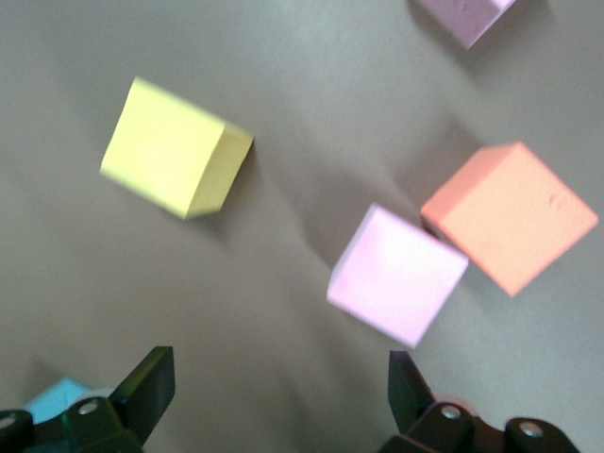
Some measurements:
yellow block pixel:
x=175, y=152
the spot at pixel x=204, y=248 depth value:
29.0 centimetres
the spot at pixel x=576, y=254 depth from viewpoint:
25.4 centimetres
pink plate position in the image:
no pink plate in this image
